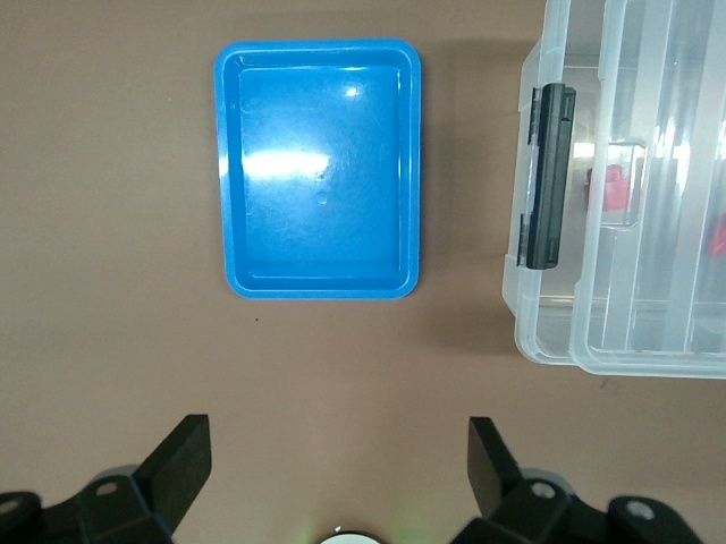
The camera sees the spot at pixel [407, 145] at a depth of 57.4 centimeters.
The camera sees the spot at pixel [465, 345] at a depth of 64.0 centimeters.
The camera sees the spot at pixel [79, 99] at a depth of 59.1 centimeters.
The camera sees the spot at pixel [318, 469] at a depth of 68.0 centimeters.
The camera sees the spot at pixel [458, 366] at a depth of 64.6 centimeters.
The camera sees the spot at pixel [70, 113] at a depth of 59.5 centimeters.
